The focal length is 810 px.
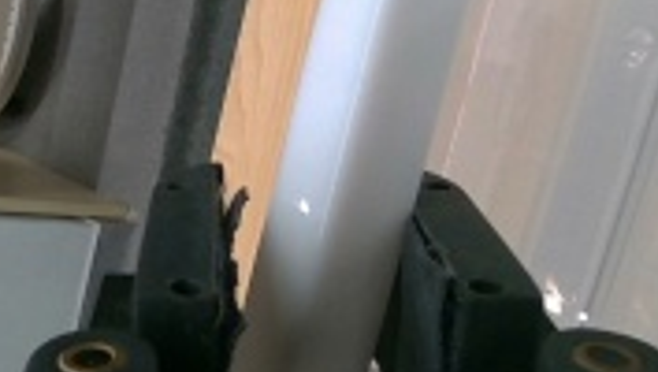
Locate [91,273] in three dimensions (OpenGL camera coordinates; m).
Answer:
(-0.459, -0.168, -1.504)

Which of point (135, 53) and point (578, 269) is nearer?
point (578, 269)

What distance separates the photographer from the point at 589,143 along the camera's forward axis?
0.340m

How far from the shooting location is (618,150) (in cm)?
33.1

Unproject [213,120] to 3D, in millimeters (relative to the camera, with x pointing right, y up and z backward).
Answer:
(-205, 115, -1399)

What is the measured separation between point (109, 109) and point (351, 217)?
1.595 metres

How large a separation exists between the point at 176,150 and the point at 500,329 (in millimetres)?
1410

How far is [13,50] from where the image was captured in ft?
5.660

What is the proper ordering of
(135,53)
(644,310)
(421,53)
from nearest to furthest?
1. (421,53)
2. (644,310)
3. (135,53)

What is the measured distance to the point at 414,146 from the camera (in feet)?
0.320

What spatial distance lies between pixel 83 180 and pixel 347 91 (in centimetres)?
164.7

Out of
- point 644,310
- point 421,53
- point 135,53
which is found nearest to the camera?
point 421,53

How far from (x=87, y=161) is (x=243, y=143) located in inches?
49.86

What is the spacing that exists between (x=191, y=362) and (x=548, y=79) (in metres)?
0.297

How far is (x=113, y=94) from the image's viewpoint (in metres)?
1.614

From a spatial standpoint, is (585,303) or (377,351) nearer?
(377,351)

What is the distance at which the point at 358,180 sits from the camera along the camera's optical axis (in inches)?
3.75

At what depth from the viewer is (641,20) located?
1.083 ft

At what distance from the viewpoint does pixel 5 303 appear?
139.2 centimetres

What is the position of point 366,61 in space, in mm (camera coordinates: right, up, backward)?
(4, 14, -94)

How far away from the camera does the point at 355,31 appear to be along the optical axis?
3.75 inches
